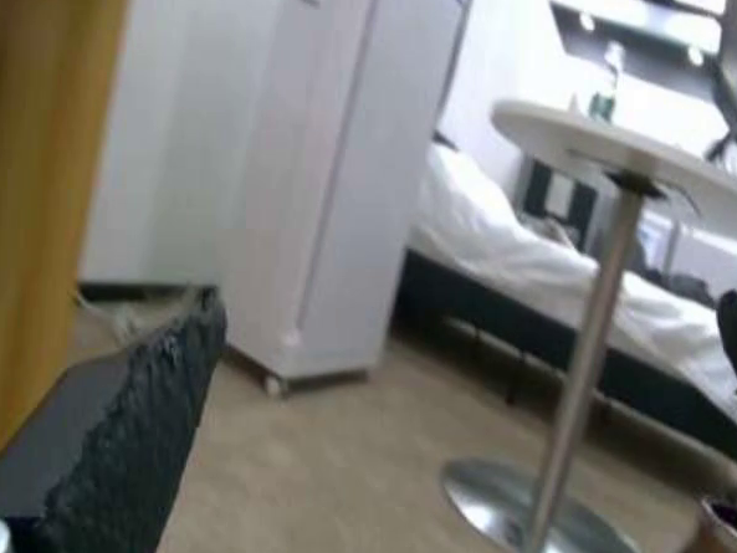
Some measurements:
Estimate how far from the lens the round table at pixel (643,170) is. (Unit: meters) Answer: I'd say 1.21 m.
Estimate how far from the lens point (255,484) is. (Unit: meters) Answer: I'd say 1.14 m.
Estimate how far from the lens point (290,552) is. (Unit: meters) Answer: I'd say 0.98 m.
